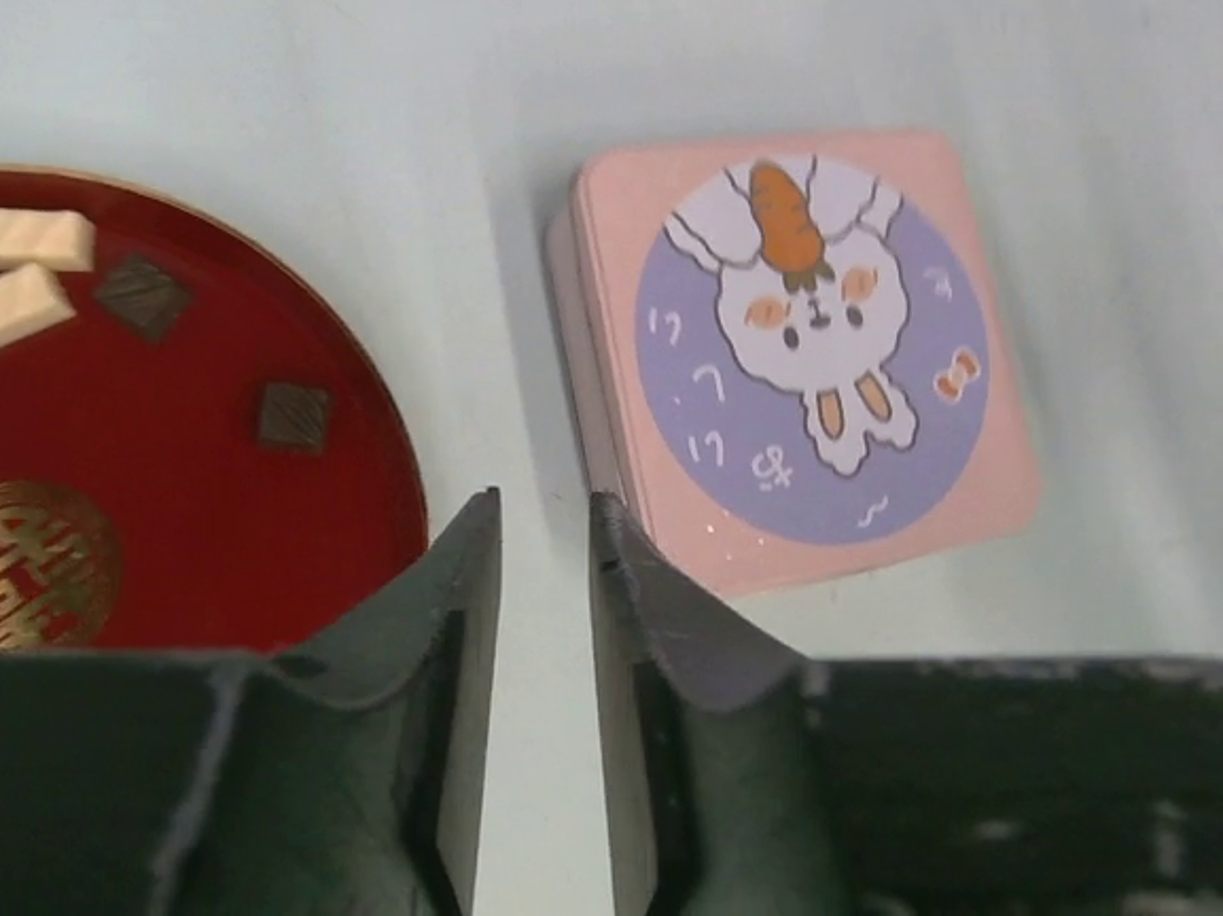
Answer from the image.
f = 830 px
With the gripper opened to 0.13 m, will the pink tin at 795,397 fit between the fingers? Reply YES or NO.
NO.

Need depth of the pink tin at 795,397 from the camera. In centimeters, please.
That's 32.7 cm.

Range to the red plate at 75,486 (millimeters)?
It's 311 mm away.

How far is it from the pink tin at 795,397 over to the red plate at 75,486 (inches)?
That's roughly 11.0 in.

